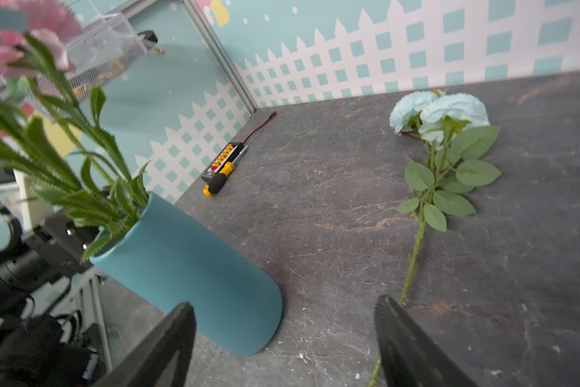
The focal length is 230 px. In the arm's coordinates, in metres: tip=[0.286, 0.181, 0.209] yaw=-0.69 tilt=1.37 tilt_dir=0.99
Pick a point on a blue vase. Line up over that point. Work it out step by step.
Blue vase: at (171, 260)
Spot straight below the gripper: below the image
Error right in the image ~ -0.117 m
Error up in the image ~ 0.074 m
Image right, in the arm's axes = (cos(yaw), sin(yaw)) = (cos(-0.69), sin(-0.69)) = (0.771, -0.637)
Image up, in the arm's axes = (-sin(yaw), cos(yaw)) = (0.637, 0.771)
Move = error right * image right + error up * image up = -0.117 * (0.771, -0.637) + 0.074 * (0.637, 0.771) = (-0.043, 0.132) m
New position = tip + move = (0.286, 0.181) + (-0.043, 0.132) = (0.243, 0.313) m
Length of the move = sqrt((-0.043)**2 + 0.132**2) = 0.139 m
Already lined up (within 0.02 m)? 0.139 >= 0.02, so no
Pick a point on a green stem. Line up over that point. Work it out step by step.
Green stem: at (421, 229)
Spot straight below the gripper: below the image
Error right in the image ~ 0.094 m
Error up in the image ~ 0.140 m
Image right, in the arm's axes = (cos(yaw), sin(yaw)) = (cos(-0.69), sin(-0.69)) = (0.771, -0.637)
Image up, in the arm's axes = (-sin(yaw), cos(yaw)) = (0.637, 0.771)
Move = error right * image right + error up * image up = 0.094 * (0.771, -0.637) + 0.140 * (0.637, 0.771) = (0.162, 0.048) m
New position = tip + move = (0.286, 0.181) + (0.162, 0.048) = (0.448, 0.229) m
Length of the move = sqrt(0.162**2 + 0.048**2) = 0.169 m
Already lined up (within 0.02 m)? 0.169 >= 0.02, so no
